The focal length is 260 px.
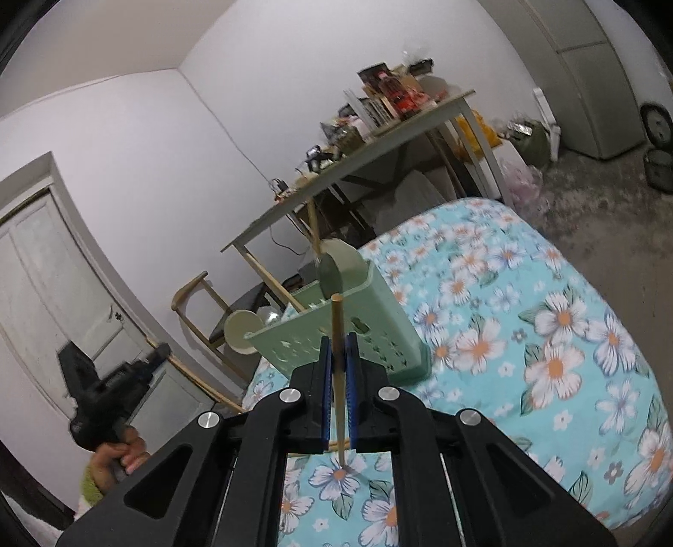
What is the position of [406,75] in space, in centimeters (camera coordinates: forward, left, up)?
(132.1, -45.4, 129.5)

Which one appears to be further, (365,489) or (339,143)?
(339,143)

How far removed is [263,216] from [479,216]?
831mm

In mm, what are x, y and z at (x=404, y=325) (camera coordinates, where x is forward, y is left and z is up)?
(269, -72, -55)

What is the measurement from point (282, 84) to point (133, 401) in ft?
7.807

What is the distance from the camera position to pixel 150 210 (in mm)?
1359

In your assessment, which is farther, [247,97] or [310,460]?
[247,97]

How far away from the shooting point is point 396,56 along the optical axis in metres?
1.460

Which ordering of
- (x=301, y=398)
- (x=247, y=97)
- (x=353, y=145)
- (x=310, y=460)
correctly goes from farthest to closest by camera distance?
1. (x=247, y=97)
2. (x=353, y=145)
3. (x=310, y=460)
4. (x=301, y=398)

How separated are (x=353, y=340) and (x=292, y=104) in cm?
234.4

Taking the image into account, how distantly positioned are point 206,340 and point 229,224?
966mm

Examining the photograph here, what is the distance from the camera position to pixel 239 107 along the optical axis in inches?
78.95

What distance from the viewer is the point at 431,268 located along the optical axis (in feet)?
1.403

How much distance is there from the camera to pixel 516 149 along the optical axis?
1268 millimetres

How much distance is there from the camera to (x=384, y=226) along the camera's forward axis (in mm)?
1267

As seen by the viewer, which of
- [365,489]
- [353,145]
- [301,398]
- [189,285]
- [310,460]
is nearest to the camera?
[301,398]

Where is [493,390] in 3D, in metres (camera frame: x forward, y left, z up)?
(0.201, -0.150, -0.110)

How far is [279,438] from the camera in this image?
0.198ft

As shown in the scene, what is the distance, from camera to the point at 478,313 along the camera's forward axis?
0.950 feet

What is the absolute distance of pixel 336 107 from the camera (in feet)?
6.007

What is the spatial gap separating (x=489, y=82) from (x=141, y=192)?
2.609 m

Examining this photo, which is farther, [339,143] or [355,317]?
[339,143]

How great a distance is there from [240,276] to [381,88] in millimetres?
1503
